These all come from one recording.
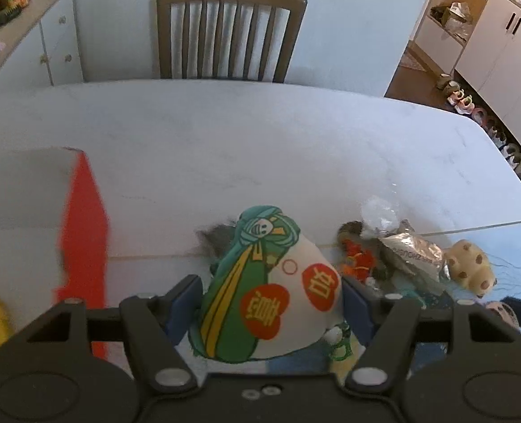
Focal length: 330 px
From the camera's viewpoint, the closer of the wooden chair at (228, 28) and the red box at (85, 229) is the red box.
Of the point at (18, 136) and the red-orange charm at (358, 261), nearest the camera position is the red-orange charm at (358, 261).
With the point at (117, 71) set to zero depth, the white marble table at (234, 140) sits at -62 cm.
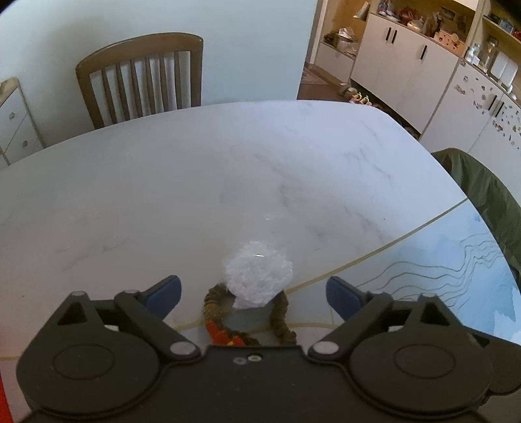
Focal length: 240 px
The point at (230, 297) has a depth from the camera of 18 cm.
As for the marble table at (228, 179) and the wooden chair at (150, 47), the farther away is the wooden chair.
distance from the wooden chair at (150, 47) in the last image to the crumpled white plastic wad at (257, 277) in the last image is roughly 80 cm
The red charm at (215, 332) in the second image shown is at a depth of 14 cm.
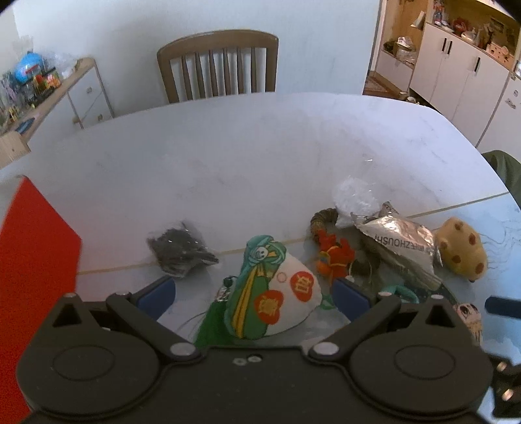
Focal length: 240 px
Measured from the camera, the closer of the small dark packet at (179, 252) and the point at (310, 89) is the small dark packet at (179, 252).
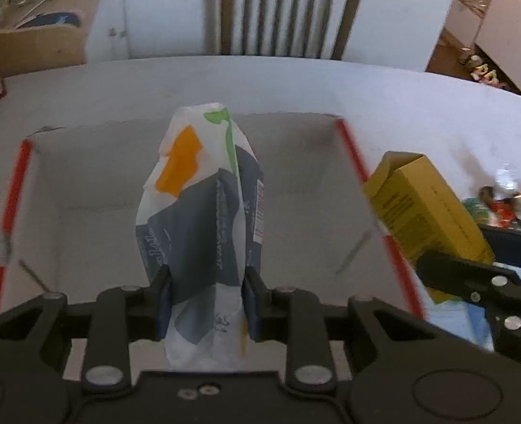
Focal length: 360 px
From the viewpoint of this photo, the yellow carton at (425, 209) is 16 cm away.
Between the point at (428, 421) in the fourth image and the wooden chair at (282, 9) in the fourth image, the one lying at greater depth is the wooden chair at (282, 9) in the fourth image.
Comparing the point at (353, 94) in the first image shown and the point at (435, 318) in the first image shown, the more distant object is the point at (353, 94) in the first image shown.
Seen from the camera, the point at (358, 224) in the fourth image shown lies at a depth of 27 cm.
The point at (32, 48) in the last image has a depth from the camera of 42 cm.
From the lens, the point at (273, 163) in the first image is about 40 cm away.
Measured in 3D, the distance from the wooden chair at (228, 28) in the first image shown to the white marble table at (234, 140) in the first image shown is 71 cm.
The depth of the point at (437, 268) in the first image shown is 29 cm.
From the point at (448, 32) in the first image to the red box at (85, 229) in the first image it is 286 cm.
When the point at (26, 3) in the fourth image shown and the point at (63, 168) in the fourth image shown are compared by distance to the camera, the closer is the point at (63, 168) in the fourth image shown.
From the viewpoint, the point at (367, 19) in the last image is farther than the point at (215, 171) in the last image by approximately 100 cm.
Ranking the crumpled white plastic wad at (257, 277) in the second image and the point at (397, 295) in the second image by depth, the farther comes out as the point at (397, 295) in the second image.
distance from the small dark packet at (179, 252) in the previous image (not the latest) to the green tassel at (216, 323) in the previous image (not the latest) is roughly 6 cm
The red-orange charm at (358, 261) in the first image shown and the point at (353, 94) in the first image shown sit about 34 cm from each other.
